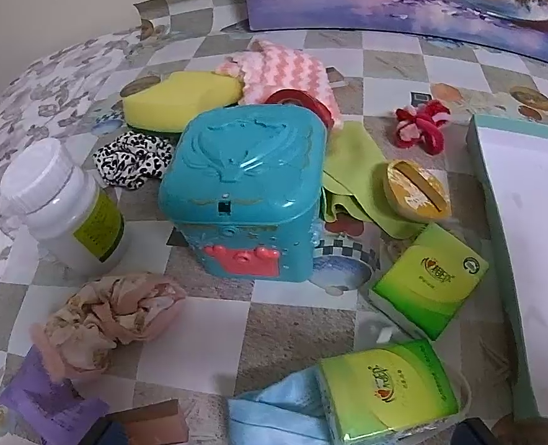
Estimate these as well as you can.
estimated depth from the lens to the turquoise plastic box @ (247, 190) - 0.18 metres
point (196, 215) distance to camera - 0.18 metres
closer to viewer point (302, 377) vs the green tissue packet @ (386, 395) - the green tissue packet @ (386, 395)
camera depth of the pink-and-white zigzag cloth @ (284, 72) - 0.34 metres
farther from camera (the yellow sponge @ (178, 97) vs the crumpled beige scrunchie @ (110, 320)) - the yellow sponge
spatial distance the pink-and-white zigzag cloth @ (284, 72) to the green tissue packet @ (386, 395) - 0.29 metres
